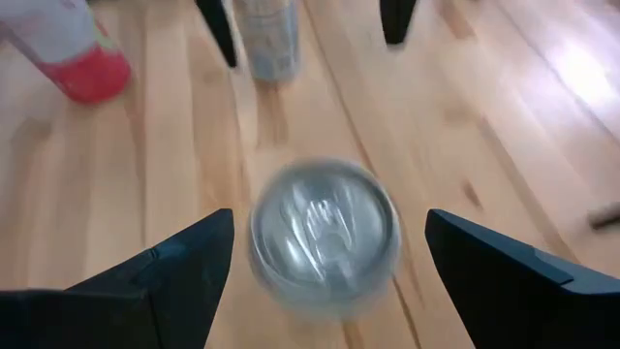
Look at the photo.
To bring the jaws onto the slim can located at (52,29) vertically in the wrist view, the gripper should travel 7.5 cm up.
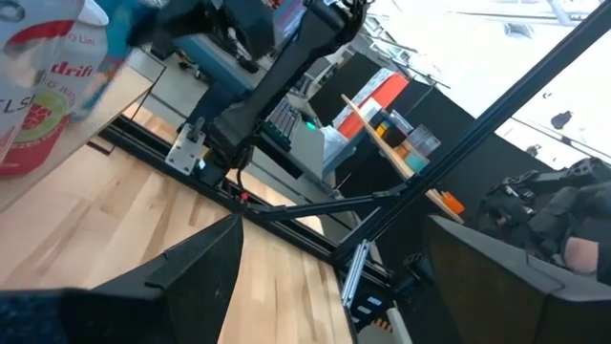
To bring the jaws onto the short pink-and-white aluminium beverage can located at (36,20) vertically in the wrist view, the gripper should travel 6.9 cm up.
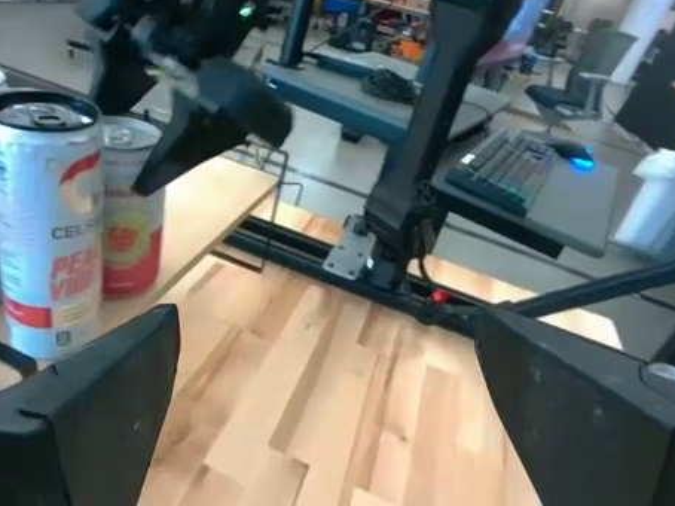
To bring the jaws onto the slim can located at (40,124) vertically in the wrist view, the gripper should travel 3.0 cm up.
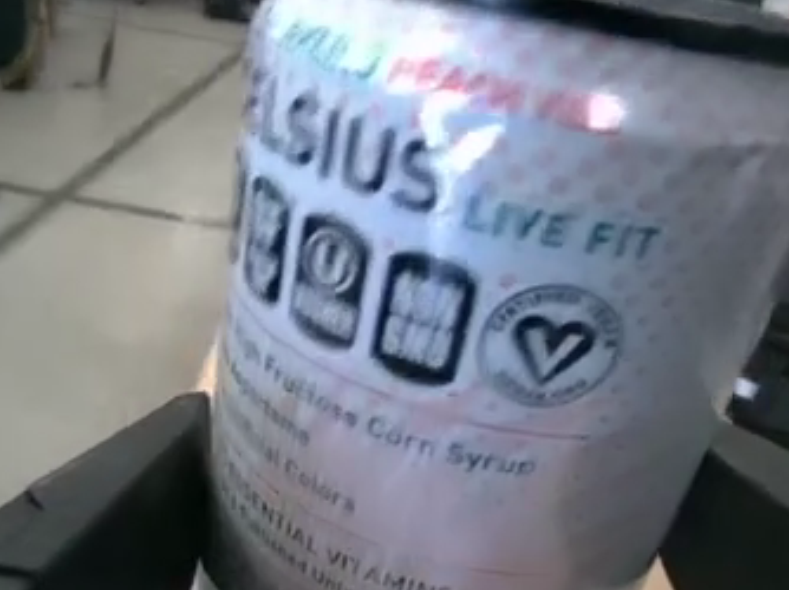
To bring the jaws onto the can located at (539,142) vertically in the wrist view, the gripper should travel 4.7 cm up.
